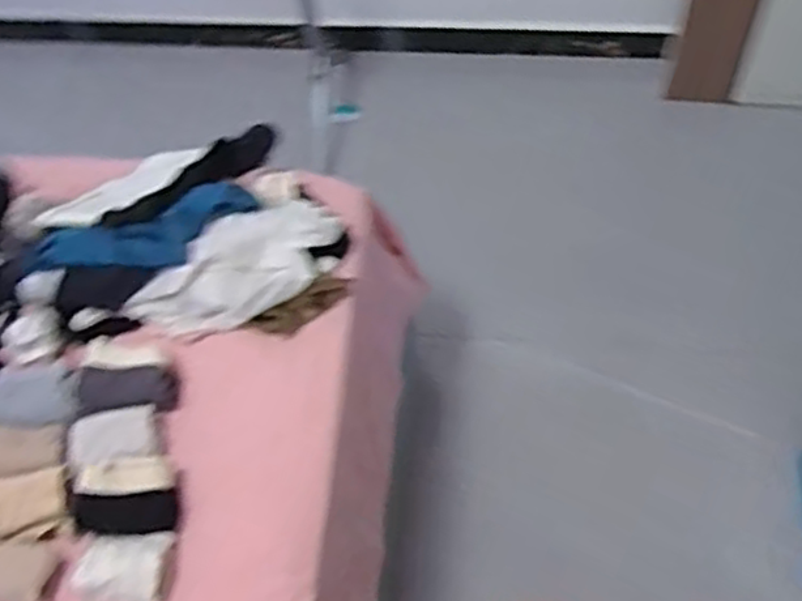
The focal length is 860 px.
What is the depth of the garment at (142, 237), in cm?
110.9
